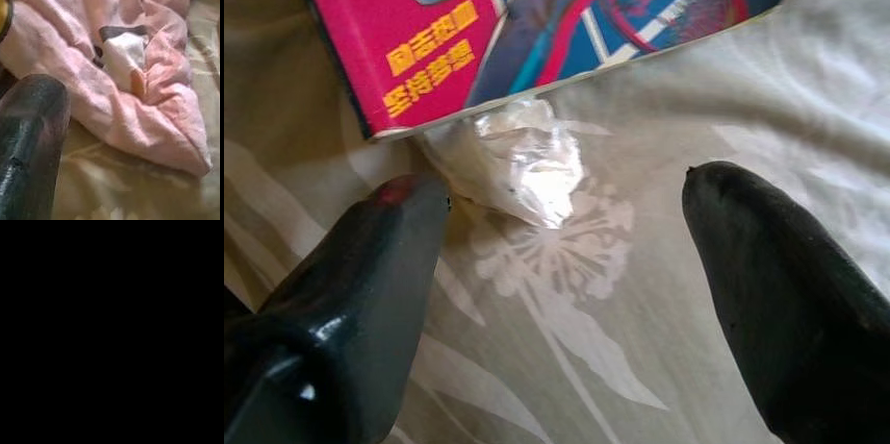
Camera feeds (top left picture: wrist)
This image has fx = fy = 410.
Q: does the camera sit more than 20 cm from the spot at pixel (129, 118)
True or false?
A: true
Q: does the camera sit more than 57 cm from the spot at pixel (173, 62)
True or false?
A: false
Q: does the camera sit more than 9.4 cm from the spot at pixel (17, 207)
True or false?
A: false
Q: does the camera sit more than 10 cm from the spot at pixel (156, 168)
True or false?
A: true
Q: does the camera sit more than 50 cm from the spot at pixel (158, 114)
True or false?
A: false
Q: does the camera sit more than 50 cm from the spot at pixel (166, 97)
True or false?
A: false
